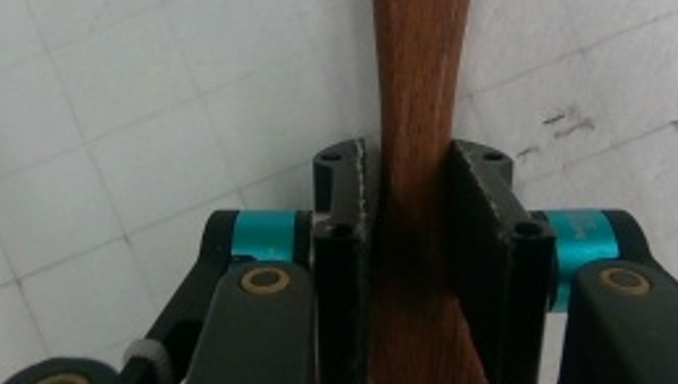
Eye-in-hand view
Tell me how far it is between point (300, 319) and the wooden spoon seen at (424, 51). (in cm) Number only.

4.7

From the viewpoint of this shot, is the wooden spoon seen at (424, 51) under 19 cm away?

yes

Next: point (658, 156) or point (300, 319), which is closer to the camera?

point (300, 319)

Give the depth of point (114, 259) relative to the camera. (in cm) Number only.

11.4

Which of these is closer to the viewer: point (327, 232) or point (295, 132)?

point (327, 232)

please estimate depth for point (624, 69)
(in cm) Number only.

10.6

